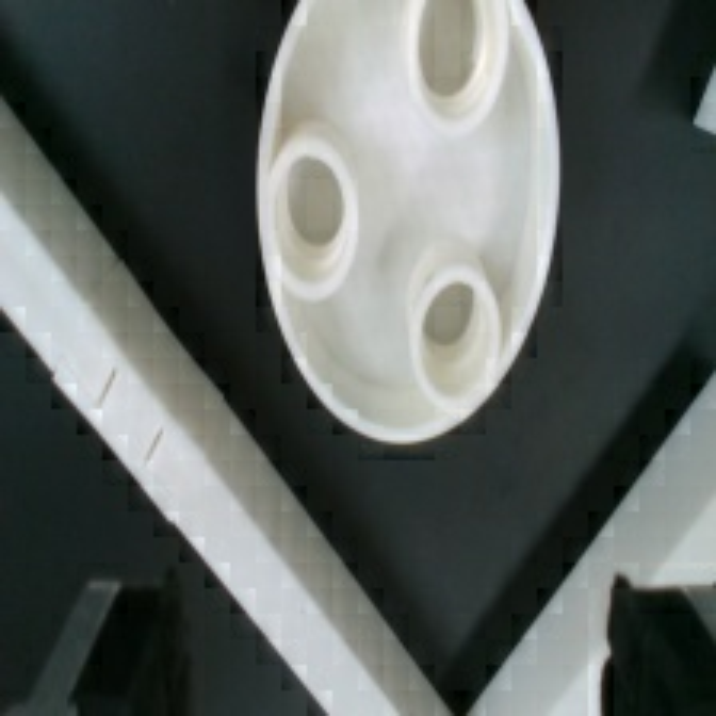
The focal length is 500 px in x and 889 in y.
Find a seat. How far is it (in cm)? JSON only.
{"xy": [401, 209], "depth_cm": 19.0}
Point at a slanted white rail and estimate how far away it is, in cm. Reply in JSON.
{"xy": [193, 449], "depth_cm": 18.9}
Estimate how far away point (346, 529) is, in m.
0.232
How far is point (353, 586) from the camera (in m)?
0.230
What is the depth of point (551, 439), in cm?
22.4
